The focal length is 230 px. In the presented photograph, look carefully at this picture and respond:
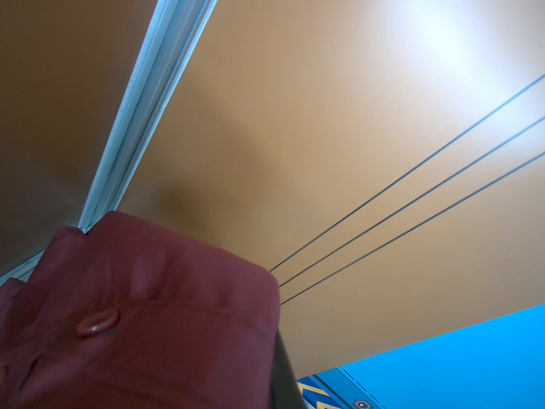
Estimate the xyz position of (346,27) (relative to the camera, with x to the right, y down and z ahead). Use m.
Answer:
(0.083, -0.188, 0.259)

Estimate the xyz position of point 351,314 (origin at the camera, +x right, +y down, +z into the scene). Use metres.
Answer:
(0.154, 0.200, 0.457)

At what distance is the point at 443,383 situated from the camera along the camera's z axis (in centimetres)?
47.9

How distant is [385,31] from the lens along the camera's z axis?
0.253 metres

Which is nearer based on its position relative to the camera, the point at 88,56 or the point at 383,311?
the point at 88,56

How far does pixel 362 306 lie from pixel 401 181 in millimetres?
240

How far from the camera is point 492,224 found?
320 mm

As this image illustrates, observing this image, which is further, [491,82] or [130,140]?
[130,140]

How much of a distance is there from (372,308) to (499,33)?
39.9 centimetres

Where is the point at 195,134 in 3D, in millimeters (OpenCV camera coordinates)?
(-126, -107, 363)

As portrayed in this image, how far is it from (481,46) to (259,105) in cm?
24.7

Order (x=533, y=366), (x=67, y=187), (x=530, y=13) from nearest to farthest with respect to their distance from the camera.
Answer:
(x=530, y=13)
(x=67, y=187)
(x=533, y=366)

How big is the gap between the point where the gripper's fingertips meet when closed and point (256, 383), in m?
0.032

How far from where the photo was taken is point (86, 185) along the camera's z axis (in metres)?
0.404

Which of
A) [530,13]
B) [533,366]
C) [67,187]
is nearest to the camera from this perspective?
[530,13]

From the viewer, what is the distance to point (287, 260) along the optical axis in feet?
1.429

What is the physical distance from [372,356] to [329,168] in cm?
40.1

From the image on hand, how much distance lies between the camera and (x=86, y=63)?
0.238 metres

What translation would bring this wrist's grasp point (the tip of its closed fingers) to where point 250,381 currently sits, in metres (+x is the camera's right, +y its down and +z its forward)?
(-0.001, -0.004, -0.032)

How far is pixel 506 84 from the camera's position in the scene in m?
0.252

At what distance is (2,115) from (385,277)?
524 millimetres

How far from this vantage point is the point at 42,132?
0.817ft

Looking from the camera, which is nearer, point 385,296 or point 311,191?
point 311,191

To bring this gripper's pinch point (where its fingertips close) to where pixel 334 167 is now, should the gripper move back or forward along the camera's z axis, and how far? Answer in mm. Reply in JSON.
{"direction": "forward", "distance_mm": 240}

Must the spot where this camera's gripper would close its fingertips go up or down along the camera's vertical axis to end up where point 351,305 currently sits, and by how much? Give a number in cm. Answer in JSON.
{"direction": "down", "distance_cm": 13.1}

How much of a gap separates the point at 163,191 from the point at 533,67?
0.525m

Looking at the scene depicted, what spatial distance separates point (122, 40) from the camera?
0.836ft
